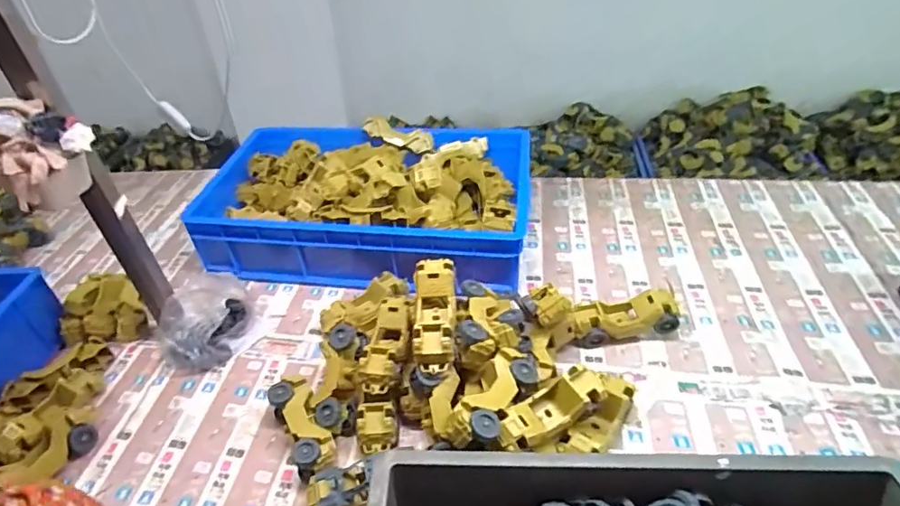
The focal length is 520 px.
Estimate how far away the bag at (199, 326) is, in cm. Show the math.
Edges: (157, 322), (254, 322)
Actual span ≈ 16.8 cm
Span in the image = 254 - 157 = 97 px
Distance = focal length × actual span / span in the image = 520 × 16.8 / 97 = 90.1 cm
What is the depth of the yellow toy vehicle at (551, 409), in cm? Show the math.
Edges: (503, 448), (601, 377)
Actual span ≈ 15.8 cm
Span in the image = √((601 - 503)² + (448 - 377)²) = 121 px
Distance = focal length × actual span / span in the image = 520 × 15.8 / 121 = 67.9 cm
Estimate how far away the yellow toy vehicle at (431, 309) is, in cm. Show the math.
Edges: (437, 258), (433, 371)
Actual span ≈ 15.9 cm
Span in the image = √((437 - 433)² + (371 - 258)²) = 113 px
Distance = focal length × actual span / span in the image = 520 × 15.9 / 113 = 73.2 cm
